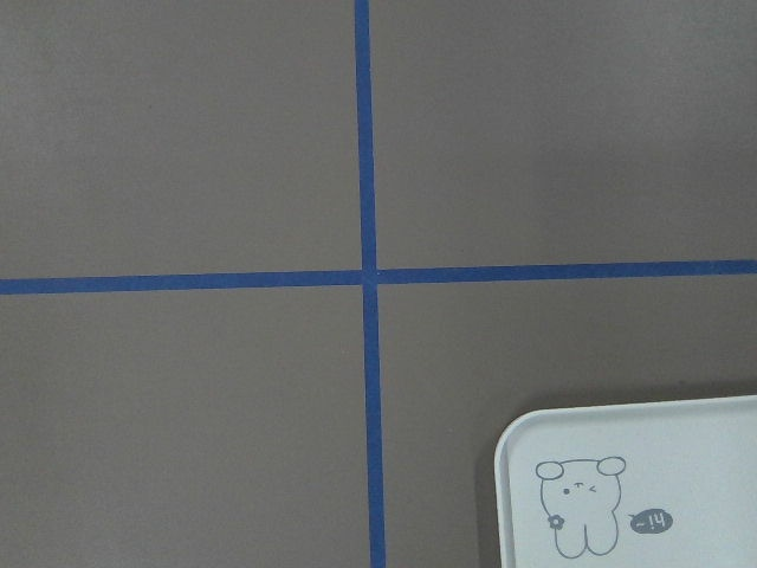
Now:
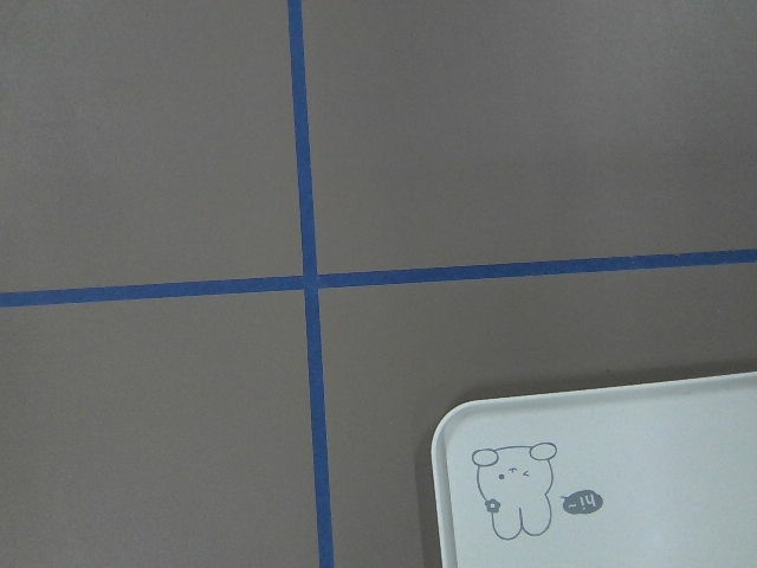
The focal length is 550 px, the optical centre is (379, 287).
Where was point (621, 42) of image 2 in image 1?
[707, 31]
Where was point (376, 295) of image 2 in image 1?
[439, 293]
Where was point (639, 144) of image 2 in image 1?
[723, 142]
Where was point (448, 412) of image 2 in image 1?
[513, 421]
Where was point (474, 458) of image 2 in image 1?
[538, 471]
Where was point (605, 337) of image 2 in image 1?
[680, 347]
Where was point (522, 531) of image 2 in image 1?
[586, 550]
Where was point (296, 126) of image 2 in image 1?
[358, 110]
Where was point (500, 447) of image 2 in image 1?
[566, 460]
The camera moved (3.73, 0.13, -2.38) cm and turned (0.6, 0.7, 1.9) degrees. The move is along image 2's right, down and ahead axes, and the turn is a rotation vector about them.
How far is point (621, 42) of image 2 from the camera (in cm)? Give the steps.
Match in image 1: (707, 31)
Lens distortion: small
With the camera's turn undone = (707, 31) rotated by (-0.6, -0.7, -1.9) degrees = (688, 29)
Shift in x = 688 − 621 = 67 px
Pixels from centre = 688 − 379 = 309 px
Depth = (focal length × move right − pixels from centre × move ahead) ÷ shift = (550 × 3.73 − 309 × (-2.38)) ÷ 67 = (2051.5 − (-735.42)) ÷ 67 = 2786.92 ÷ 67 = 41.6 cm
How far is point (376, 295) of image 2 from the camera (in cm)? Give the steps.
Match in image 1: (439, 293)
Lens distortion: small
With the camera's turn undone = (439, 293) rotated by (-0.6, -0.7, -1.9) degrees = (432, 297)
Shift in x = 432 − 376 = 56 px
Pixels from centre = 432 − 379 = 53 px
Depth = (focal length × move right − pixels from centre × move ahead) ÷ shift = (550 × 3.73 − 53 × (-2.38)) ÷ 56 = (2051.5 − (-126.14)) ÷ 56 = 2177.64 ÷ 56 = 38.9 cm
